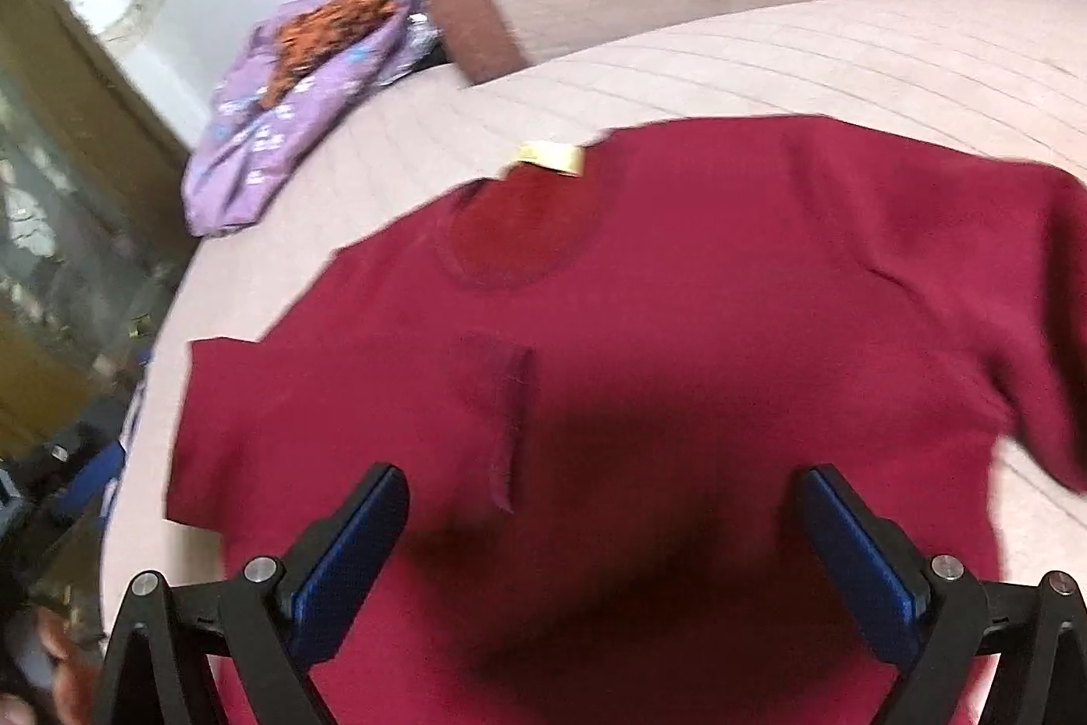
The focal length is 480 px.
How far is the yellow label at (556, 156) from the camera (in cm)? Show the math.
Real span ≈ 3.6 cm
Edge pixels: (519, 148), (583, 163)
Span in pixels = √((583 − 519)² + (163 − 148)²) = 66 px
Depth = focal length × real span / span in pixels = 480 × 3.6 / 66 = 26.2 cm
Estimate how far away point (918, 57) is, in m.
0.21
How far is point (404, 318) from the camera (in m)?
0.22
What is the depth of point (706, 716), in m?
0.10
